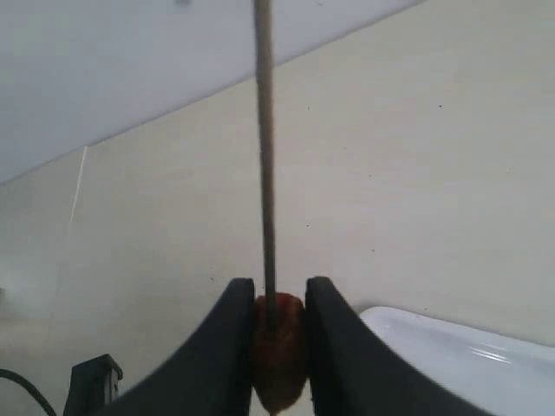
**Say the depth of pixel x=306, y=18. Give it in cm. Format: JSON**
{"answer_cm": 39.2}

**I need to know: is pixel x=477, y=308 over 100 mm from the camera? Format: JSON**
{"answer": true}

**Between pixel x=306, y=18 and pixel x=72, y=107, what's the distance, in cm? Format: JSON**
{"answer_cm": 41.8}

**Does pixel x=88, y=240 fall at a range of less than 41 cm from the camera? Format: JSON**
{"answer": false}

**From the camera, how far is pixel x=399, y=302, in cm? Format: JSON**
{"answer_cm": 30.0}

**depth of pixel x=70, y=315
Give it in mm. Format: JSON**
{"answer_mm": 694}

